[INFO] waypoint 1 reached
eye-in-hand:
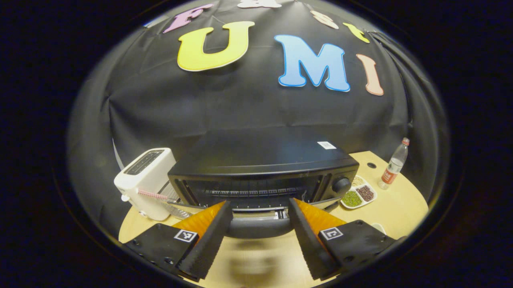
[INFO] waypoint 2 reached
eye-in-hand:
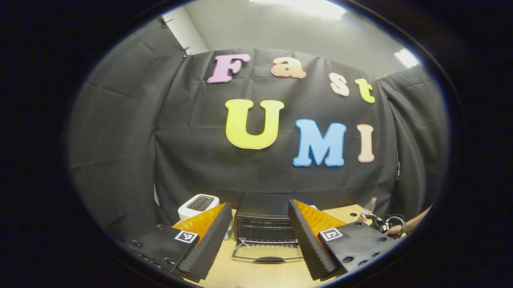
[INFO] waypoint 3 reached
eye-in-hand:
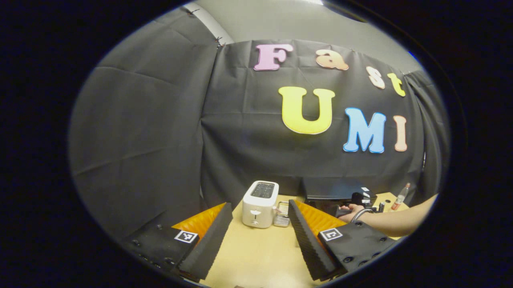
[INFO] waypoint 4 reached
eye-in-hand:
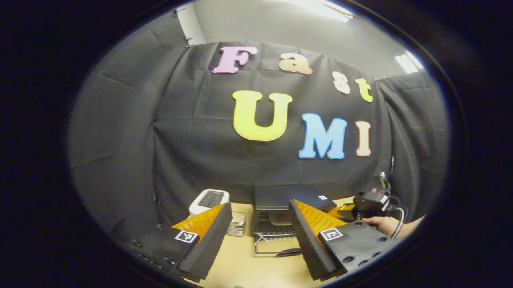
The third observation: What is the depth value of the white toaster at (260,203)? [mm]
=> 443 mm
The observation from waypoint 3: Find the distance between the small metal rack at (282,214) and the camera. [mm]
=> 462 mm
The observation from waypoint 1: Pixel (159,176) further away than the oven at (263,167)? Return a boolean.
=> true
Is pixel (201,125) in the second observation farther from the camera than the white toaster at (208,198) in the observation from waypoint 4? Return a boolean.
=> true
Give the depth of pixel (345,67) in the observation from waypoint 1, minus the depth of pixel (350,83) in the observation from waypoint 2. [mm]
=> -339 mm
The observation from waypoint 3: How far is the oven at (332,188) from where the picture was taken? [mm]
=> 473 mm
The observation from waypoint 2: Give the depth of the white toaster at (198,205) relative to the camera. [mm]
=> 469 mm
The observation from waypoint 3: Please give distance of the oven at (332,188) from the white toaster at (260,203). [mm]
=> 330 mm
